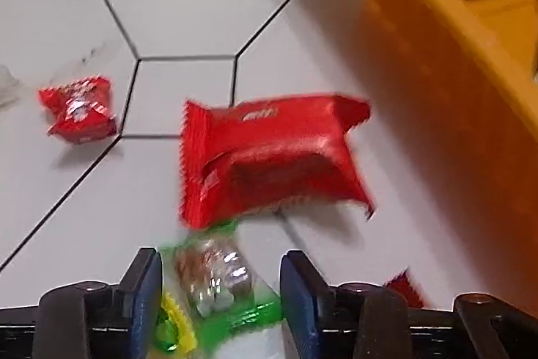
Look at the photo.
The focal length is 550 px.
[request] To find the small red candy at (78,108) in a copy of this photo flipped top-to-bottom, should you look on the right or left?
[reply] left
[request] Rotate the picture 270 degrees clockwise. Does the large red packet at (271,153) end up above or below the yellow snack at (172,329)?
[reply] above
[request] Which side of the large red packet at (271,153) would I tap, right or left as seen in the image, to move it farther from the yellow snack at (172,329)?
[reply] left
[request] Is the left half of the image free of the small red candy at (78,108)?
[reply] no
